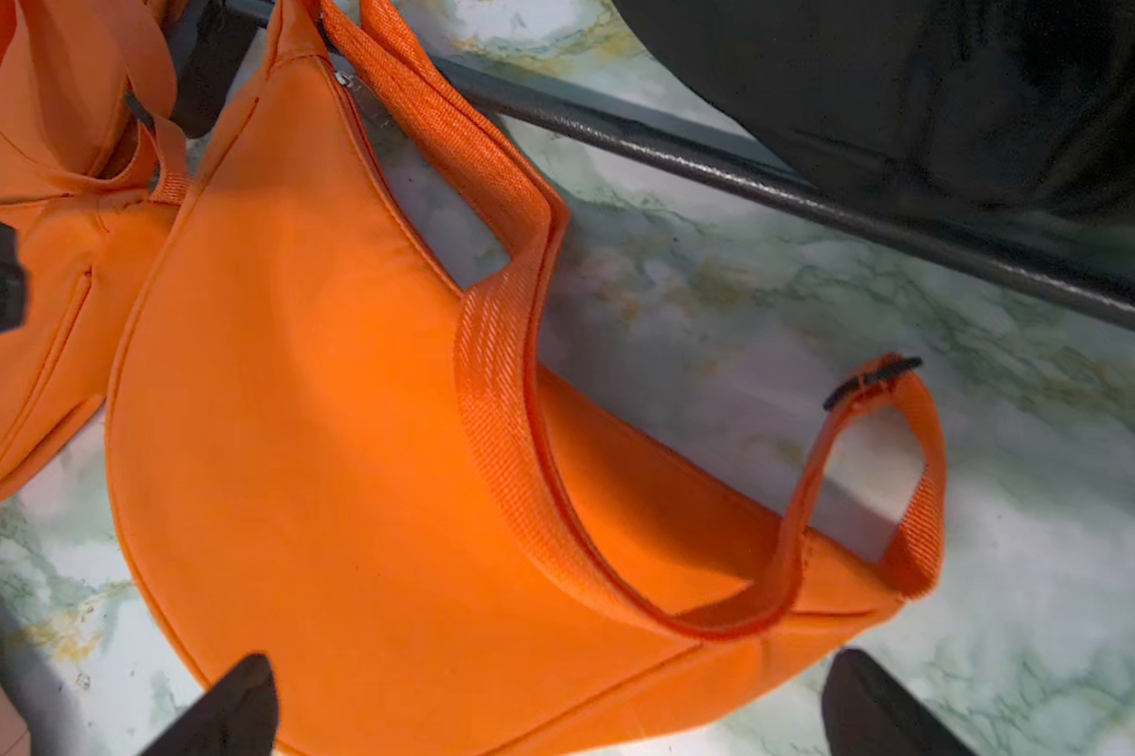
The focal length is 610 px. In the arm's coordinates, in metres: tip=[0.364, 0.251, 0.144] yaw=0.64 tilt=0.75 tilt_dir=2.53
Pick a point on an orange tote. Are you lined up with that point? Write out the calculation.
Orange tote: pixel (504, 591)
Where the gripper would land if lowered straight down: (600, 623)
Offset right in the image ≈ -0.041 m
Offset up in the image ≈ -0.001 m
Image right, in the arm's axes = (cos(yaw), sin(yaw)) = (cos(0.64), sin(0.64)) = (0.802, 0.597)
Image up, in the arm's axes = (-sin(yaw), cos(yaw)) = (-0.597, 0.802)
Move = offset right × image right + offset up × image up = -0.041 × (0.802, 0.597) + (-0.001) × (-0.597, 0.802) = (-0.032, -0.025) m
Goal = tip + move = (0.364, 0.251) + (-0.032, -0.025) = (0.332, 0.226) m
Distance to move = √((-0.032)² + (-0.025)²) = 0.041 m
Lined up (within 0.02 m)? 0.041 ≥ 0.02, so no
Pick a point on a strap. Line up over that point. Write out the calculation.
Strap: pixel (461, 142)
Where the gripper would land if lowered straight down: (600, 623)
Offset right in the image ≈ -0.066 m
Offset up in the image ≈ 0.161 m
Image right, in the arm's axes = (cos(yaw), sin(yaw)) = (cos(0.64), sin(0.64)) = (0.802, 0.597)
Image up, in the arm's axes = (-sin(yaw), cos(yaw)) = (-0.597, 0.802)
Move = offset right × image right + offset up × image up = -0.066 × (0.802, 0.597) + 0.161 × (-0.597, 0.802) = (-0.149, 0.090) m
Goal = tip + move = (0.364, 0.251) + (-0.149, 0.090) = (0.215, 0.341) m
Distance to move = √((-0.149)² + 0.090²) = 0.174 m
Lined up before the move (within 0.02 m)? 0.174 ≥ 0.02, so no
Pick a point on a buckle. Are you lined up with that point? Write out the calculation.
Buckle: pixel (902, 365)
Where the gripper would land if lowered straight down: (600, 623)
Offset right in the image ≈ 0.089 m
Offset up in the image ≈ 0.068 m
Image right, in the arm's axes = (cos(yaw), sin(yaw)) = (cos(0.64), sin(0.64)) = (0.802, 0.597)
Image up, in the arm's axes = (-sin(yaw), cos(yaw)) = (-0.597, 0.802)
Move = offset right × image right + offset up × image up = 0.089 × (0.802, 0.597) + 0.068 × (-0.597, 0.802) = (0.031, 0.108) m
Goal = tip + move = (0.364, 0.251) + (0.031, 0.108) = (0.395, 0.359) m
Distance to move = √(0.031² + 0.108²) = 0.112 m
Lined up (within 0.02 m)? 0.112 ≥ 0.02, so no
